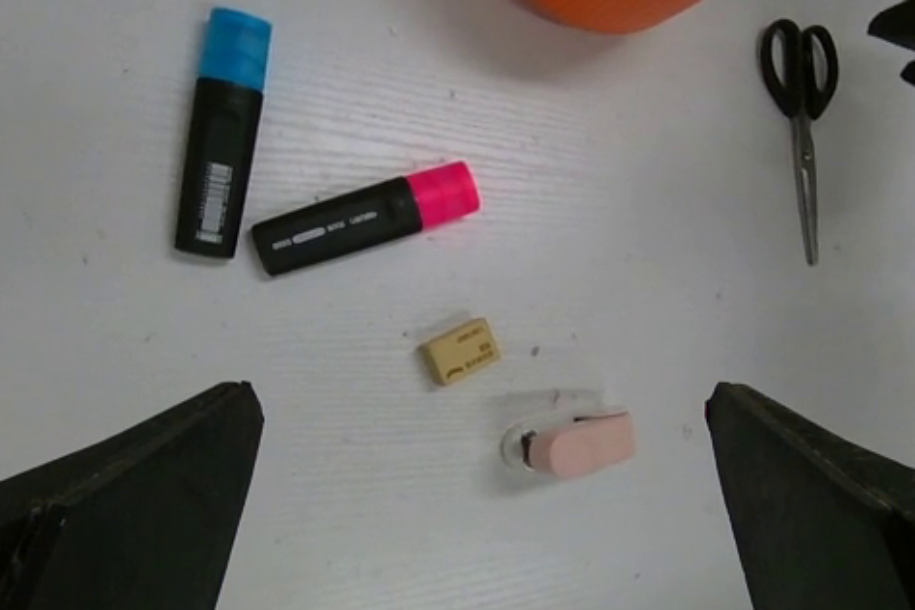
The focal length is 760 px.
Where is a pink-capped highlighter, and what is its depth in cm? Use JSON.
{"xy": [363, 219], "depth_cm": 33.6}
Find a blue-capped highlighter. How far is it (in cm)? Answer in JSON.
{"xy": [222, 130], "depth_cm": 31.1}
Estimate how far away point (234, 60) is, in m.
0.313
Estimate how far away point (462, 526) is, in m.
0.364
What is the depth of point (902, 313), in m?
0.526
